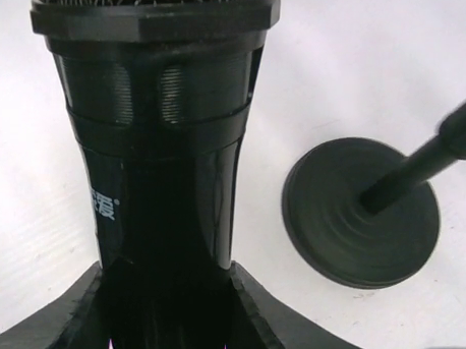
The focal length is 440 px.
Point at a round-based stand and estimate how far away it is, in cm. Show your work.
Pixel: (365, 249)
Endpoints: (308, 153), (411, 274)
Size in pixels = √((411 − 308)² + (274 − 153)²) = 159 px
True size ≈ 10.7 cm
Distance from the camera = focal length × true size / size in pixels = 440 × 10.7 / 159 = 29.6 cm
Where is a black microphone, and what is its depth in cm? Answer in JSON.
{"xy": [153, 32], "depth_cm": 7.3}
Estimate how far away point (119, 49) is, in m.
0.077
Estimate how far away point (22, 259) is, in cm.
28.6
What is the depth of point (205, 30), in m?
0.075
